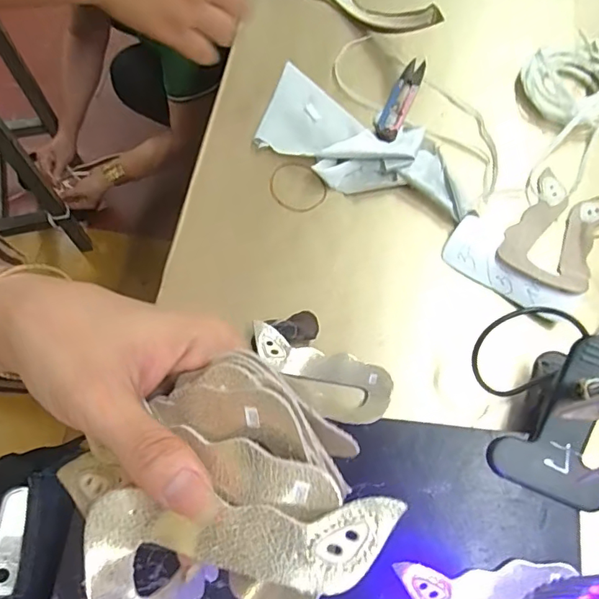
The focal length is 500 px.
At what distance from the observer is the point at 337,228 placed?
40.5 centimetres

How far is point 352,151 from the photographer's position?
0.419 metres

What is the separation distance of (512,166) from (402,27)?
0.156 m

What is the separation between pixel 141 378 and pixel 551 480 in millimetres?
255

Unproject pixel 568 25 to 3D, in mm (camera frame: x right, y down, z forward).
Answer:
(255, -257, 490)

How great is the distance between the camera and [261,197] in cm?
41.4

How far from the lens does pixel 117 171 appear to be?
3.563 ft

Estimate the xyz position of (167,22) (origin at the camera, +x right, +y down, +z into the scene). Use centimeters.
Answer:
(-9.5, -20.0, 38.4)

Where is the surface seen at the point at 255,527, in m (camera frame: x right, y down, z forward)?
(-0.014, 0.075, 0.157)

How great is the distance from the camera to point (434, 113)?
448 millimetres

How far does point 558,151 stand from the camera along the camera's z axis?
434mm

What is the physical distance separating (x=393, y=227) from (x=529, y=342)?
0.137m

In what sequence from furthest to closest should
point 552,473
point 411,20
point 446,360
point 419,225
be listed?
point 411,20 > point 419,225 > point 446,360 > point 552,473

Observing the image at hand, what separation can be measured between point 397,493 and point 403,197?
0.235m

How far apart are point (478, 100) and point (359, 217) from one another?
16.6cm

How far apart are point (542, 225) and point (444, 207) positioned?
8.0 cm

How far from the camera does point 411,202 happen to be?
0.411 metres

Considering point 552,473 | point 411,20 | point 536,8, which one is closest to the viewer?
point 552,473

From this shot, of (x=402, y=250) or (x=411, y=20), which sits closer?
(x=402, y=250)

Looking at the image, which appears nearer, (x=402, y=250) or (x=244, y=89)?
(x=402, y=250)

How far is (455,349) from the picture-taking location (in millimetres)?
368

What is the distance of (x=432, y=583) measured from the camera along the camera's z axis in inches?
10.83

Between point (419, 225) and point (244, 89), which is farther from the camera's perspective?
point (244, 89)
